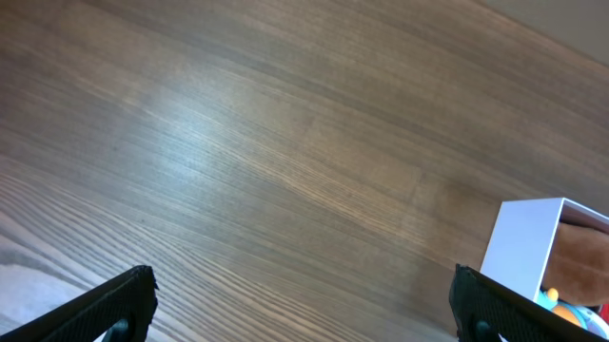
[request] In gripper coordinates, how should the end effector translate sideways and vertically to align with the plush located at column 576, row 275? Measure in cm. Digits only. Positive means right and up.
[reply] [30, -18]
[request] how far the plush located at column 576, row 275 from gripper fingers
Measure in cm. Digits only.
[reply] 39
